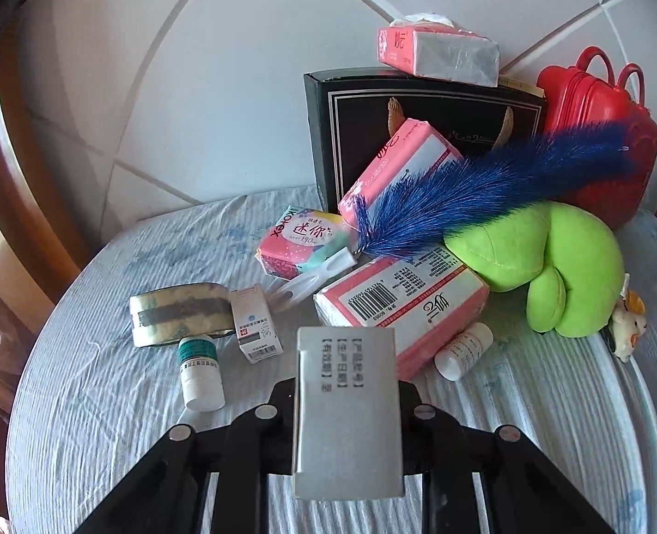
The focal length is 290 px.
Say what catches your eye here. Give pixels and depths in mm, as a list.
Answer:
- grey cardboard carton (348, 413): 68 mm

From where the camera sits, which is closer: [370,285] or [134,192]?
[370,285]

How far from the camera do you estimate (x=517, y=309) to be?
0.235 m

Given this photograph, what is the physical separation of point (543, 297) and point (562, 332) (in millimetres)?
54

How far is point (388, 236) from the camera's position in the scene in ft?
0.723

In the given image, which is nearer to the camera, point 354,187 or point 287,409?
point 287,409

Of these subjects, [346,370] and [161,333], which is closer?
[346,370]

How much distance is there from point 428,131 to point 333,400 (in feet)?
0.716

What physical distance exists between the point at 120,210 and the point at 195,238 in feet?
0.792

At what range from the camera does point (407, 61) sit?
0.623 ft

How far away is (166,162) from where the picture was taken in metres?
0.392

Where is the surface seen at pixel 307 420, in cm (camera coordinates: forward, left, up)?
(6.7, 0.6, -4.0)

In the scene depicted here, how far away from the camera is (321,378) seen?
0.243 ft

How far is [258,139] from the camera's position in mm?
387

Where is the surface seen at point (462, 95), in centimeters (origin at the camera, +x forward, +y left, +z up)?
(21.8, -12.6, 17.1)

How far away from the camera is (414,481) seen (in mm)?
147

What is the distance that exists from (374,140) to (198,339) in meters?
0.237

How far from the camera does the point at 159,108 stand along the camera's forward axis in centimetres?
32.6
